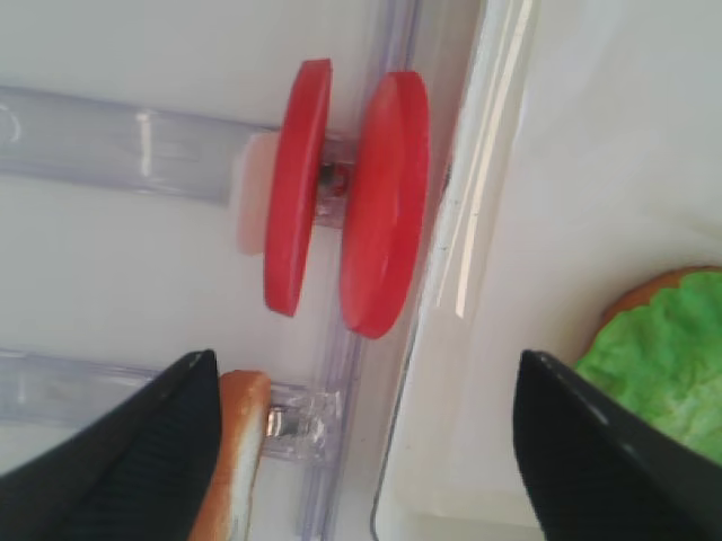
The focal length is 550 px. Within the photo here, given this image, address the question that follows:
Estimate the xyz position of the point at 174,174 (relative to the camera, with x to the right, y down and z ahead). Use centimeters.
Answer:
(-7.6, -2.9, 22.3)

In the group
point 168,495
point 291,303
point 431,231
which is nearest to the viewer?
point 168,495

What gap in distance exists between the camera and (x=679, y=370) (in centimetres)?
22.8

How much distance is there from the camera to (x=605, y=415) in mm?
88

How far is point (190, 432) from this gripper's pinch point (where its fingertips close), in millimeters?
38

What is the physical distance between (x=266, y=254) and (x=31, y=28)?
0.468 feet

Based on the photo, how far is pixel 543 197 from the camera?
0.741ft

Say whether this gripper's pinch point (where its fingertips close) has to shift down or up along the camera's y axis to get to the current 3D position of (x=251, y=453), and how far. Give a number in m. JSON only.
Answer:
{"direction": "down", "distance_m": 0.045}

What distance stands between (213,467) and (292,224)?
5.9cm

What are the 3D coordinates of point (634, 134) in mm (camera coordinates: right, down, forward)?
(106, -43, 218)

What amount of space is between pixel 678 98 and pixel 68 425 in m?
0.30

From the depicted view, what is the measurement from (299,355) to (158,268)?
0.235ft

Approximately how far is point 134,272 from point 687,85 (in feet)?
0.77

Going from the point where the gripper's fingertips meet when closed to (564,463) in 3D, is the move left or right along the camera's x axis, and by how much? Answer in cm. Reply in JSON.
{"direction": "right", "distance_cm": 3.3}

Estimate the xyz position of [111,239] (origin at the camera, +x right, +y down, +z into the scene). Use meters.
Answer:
(-0.105, -0.003, 0.232)

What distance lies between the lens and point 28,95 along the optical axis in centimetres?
21.4

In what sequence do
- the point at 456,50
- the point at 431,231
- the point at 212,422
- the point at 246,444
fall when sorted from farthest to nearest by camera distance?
the point at 431,231, the point at 456,50, the point at 246,444, the point at 212,422

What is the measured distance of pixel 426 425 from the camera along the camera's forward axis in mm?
260

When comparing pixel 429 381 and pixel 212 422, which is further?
pixel 429 381

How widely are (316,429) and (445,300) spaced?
87 mm

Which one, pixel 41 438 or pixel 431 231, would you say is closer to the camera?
pixel 431 231

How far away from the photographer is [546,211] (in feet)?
0.75

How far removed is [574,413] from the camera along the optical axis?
9.0 centimetres

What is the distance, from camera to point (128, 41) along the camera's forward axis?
20.8 cm

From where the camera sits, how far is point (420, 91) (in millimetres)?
153

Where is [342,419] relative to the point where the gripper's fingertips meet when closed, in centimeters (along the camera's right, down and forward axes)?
(-1.0, 5.3, 13.7)
